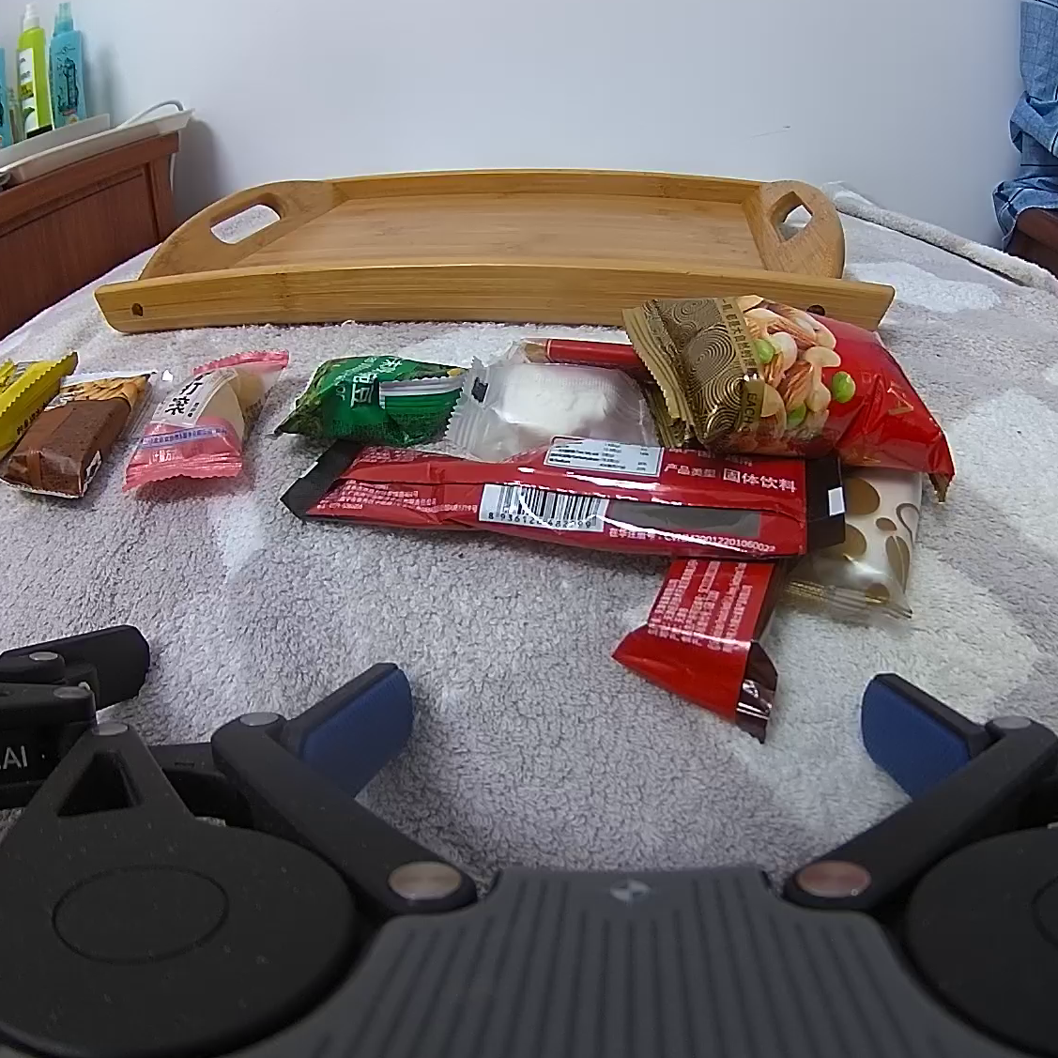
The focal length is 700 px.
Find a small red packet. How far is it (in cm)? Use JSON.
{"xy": [695, 648], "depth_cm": 14.8}
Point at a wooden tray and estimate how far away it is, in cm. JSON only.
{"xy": [658, 220], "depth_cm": 40.6}
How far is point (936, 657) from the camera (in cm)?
16.1
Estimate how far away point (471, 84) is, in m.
0.639
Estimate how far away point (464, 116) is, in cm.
66.0
